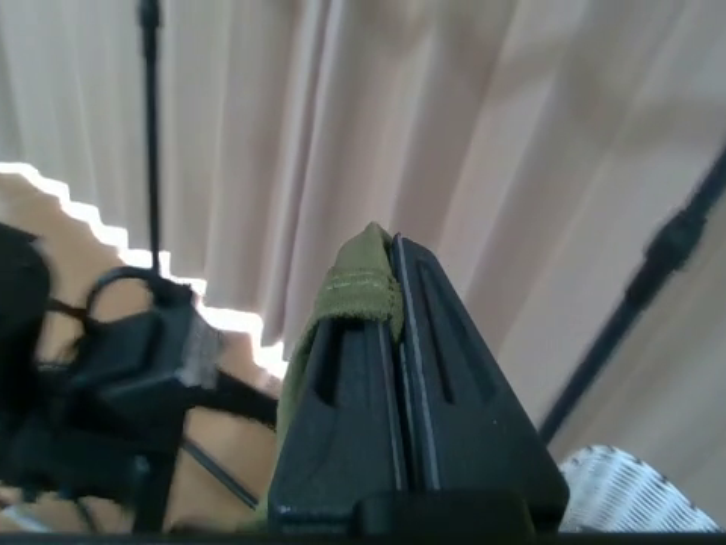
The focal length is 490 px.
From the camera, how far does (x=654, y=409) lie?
843 millimetres

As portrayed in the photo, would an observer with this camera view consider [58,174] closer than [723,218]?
No

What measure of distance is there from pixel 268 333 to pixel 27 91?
884 mm

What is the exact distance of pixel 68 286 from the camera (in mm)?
1249

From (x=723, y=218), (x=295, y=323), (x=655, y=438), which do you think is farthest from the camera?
(x=295, y=323)

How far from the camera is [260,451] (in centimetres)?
99.8

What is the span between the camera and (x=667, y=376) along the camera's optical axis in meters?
0.807

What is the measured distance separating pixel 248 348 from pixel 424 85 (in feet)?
2.474

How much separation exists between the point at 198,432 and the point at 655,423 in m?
0.865

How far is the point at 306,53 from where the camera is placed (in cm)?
81.9

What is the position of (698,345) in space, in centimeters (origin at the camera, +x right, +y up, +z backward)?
(51.4, -11.3, -76.1)

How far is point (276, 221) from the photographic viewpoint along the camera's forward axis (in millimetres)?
1037

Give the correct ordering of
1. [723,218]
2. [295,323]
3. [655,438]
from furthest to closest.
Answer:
[295,323] → [655,438] → [723,218]

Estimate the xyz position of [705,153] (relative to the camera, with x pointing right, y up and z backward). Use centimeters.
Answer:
(42.9, 14.9, -62.2)

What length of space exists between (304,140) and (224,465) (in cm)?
65.0

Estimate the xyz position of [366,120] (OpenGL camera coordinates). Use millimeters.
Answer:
(5, 255, -826)

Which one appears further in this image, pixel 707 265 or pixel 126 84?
pixel 126 84

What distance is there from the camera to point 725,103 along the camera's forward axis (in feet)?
1.932

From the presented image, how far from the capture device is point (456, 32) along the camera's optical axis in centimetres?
69.3

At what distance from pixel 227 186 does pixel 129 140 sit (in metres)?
0.327

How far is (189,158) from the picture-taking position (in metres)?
1.067

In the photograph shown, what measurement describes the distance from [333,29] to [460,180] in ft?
1.019

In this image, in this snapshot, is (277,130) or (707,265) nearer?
(707,265)
